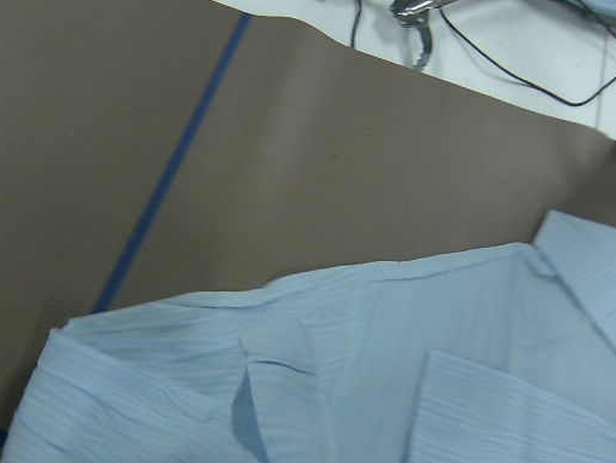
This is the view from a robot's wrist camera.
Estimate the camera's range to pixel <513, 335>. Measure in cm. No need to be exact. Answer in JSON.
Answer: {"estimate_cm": 43}
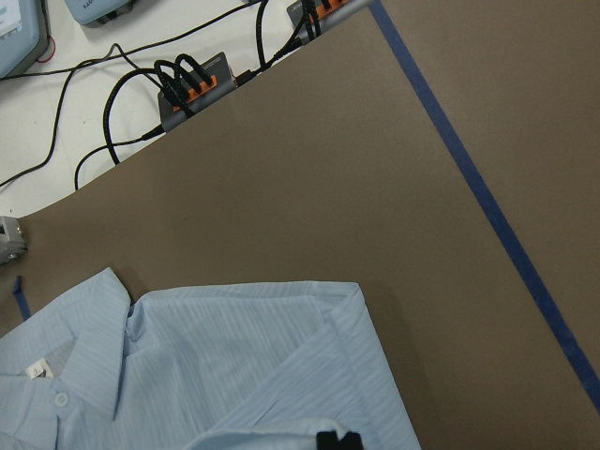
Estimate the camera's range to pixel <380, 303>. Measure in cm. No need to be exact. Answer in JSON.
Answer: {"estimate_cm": 31}
